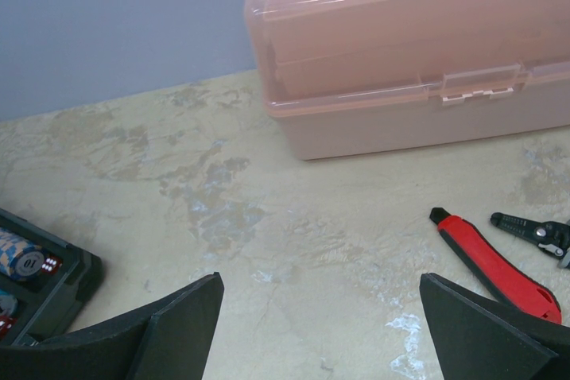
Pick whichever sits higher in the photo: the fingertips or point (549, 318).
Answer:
the fingertips
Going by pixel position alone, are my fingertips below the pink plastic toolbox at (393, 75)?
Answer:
yes
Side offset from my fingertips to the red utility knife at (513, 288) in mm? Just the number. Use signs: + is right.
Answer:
+180
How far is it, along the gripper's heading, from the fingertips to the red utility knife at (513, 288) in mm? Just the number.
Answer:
95
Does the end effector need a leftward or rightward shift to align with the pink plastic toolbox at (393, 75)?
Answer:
right
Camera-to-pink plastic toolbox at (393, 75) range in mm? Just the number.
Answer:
337
